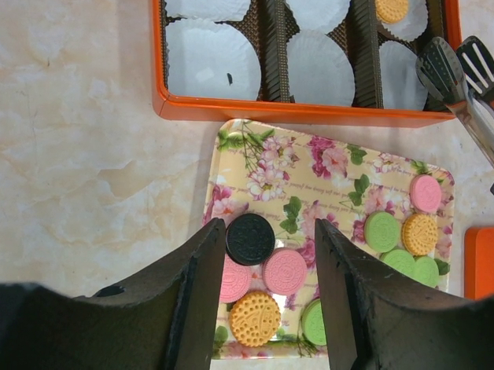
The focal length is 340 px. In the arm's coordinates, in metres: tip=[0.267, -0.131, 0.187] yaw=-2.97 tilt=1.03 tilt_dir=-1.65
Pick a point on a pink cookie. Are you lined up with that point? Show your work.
Pink cookie: pixel (285, 268)
Spot straight below the gripper: (196, 222)
Gap right in the picture ≈ 0.084 m
Gap up in the picture ≈ -0.044 m
Picture right, in the arm's axes = (cos(yaw), sin(yaw)) = (cos(-2.97), sin(-2.97)) = (-0.985, -0.171)
Picture up, in the arm's axes = (-sin(yaw), cos(yaw)) = (0.171, -0.985)
Move = gap right * picture right + gap up * picture up = 0.084 * (-0.985, -0.171) + (-0.044) * (0.171, -0.985) = (-0.090, 0.029) m
Goal = tip + move = (0.267, -0.131) + (-0.090, 0.029) = (0.177, -0.102) m
Distance to move = sqrt((-0.090)^2 + 0.029^2) = 0.095 m
Lined up (within 0.02 m)? 0.095 >= 0.02, so no
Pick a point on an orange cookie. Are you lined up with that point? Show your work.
Orange cookie: pixel (255, 316)
Spot straight below the gripper: (196, 222)
Gap right in the picture ≈ 0.053 m
Gap up in the picture ≈ -0.086 m
Picture right, in the arm's axes = (cos(yaw), sin(yaw)) = (cos(-2.97), sin(-2.97)) = (-0.985, -0.171)
Picture up, in the arm's axes = (-sin(yaw), cos(yaw)) = (0.171, -0.985)
Move = gap right * picture right + gap up * picture up = 0.053 * (-0.985, -0.171) + (-0.086) * (0.171, -0.985) = (-0.067, 0.076) m
Goal = tip + move = (0.267, -0.131) + (-0.067, 0.076) = (0.200, -0.055) m
Distance to move = sqrt((-0.067)^2 + 0.076^2) = 0.101 m
Lined up (within 0.02 m)? 0.101 >= 0.02, so no
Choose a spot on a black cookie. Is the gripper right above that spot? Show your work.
Black cookie: pixel (250, 236)
Spot straight below the gripper: (196, 222)
Gap right in the picture ≈ 0.045 m
Gap up in the picture ≈ -0.013 m
Picture right, in the arm's axes = (cos(yaw), sin(yaw)) = (cos(-2.97), sin(-2.97)) = (-0.985, -0.171)
Picture up, in the arm's axes = (-sin(yaw), cos(yaw)) = (0.171, -0.985)
Move = gap right * picture right + gap up * picture up = 0.045 * (-0.985, -0.171) + (-0.013) * (0.171, -0.985) = (-0.047, 0.005) m
Goal = tip + move = (0.267, -0.131) + (-0.047, 0.005) = (0.220, -0.126) m
Distance to move = sqrt((-0.047)^2 + 0.005^2) = 0.047 m
Lined up (within 0.02 m)? 0.047 >= 0.02, so no
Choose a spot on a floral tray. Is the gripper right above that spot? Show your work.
Floral tray: pixel (294, 177)
Spot straight below the gripper: (196, 222)
Gap right in the picture ≈ 0.096 m
Gap up in the picture ≈ 0.044 m
Picture right, in the arm's axes = (cos(yaw), sin(yaw)) = (cos(-2.97), sin(-2.97)) = (-0.985, -0.171)
Picture up, in the arm's axes = (-sin(yaw), cos(yaw)) = (0.171, -0.985)
Move = gap right * picture right + gap up * picture up = 0.096 * (-0.985, -0.171) + 0.044 * (0.171, -0.985) = (-0.087, -0.060) m
Goal = tip + move = (0.267, -0.131) + (-0.087, -0.060) = (0.180, -0.191) m
Distance to move = sqrt((-0.087)^2 + (-0.060)^2) = 0.106 m
Lined up (within 0.02 m)? 0.106 >= 0.02, so no
